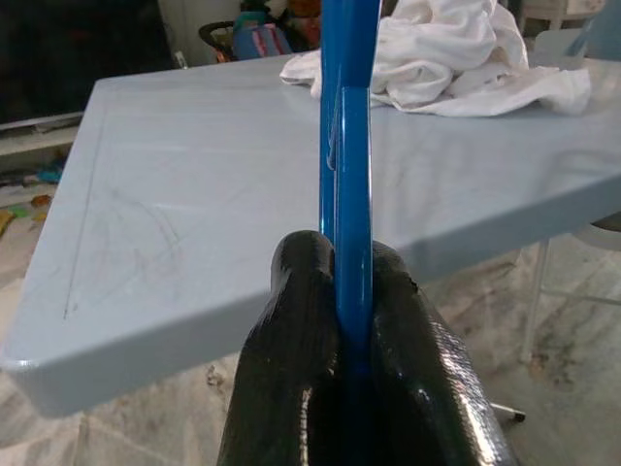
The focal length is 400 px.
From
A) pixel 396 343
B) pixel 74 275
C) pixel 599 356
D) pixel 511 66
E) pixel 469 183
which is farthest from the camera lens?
pixel 599 356

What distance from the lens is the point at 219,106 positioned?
20.40 inches

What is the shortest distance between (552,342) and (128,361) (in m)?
1.141

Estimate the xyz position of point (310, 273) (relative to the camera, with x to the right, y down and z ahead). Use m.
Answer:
(-0.001, 0.008, 0.074)

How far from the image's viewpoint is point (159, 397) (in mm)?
967

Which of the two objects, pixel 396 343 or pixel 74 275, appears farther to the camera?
pixel 74 275

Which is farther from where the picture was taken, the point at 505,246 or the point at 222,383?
the point at 222,383

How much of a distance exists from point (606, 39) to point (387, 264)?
111.6cm

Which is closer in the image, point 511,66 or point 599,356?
point 511,66

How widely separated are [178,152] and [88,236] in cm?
14.8

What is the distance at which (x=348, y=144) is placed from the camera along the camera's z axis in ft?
0.251

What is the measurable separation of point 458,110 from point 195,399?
0.878m

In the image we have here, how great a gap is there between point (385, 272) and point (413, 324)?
0.014m

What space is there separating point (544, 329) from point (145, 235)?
3.729 ft

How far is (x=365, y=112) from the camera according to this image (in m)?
0.079

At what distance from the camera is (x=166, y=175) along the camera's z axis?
334 mm

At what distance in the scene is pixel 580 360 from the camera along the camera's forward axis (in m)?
0.982

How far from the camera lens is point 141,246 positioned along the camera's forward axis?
240 mm

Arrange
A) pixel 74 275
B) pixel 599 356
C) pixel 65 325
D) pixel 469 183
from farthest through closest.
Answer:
pixel 599 356 > pixel 469 183 > pixel 74 275 > pixel 65 325

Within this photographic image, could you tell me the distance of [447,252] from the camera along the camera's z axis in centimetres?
23.1

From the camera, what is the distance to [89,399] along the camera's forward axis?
175mm

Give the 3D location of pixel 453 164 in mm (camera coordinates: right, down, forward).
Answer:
(111, -54, 312)

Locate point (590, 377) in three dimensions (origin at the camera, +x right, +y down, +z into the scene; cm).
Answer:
(67.1, 35.1, 94.3)
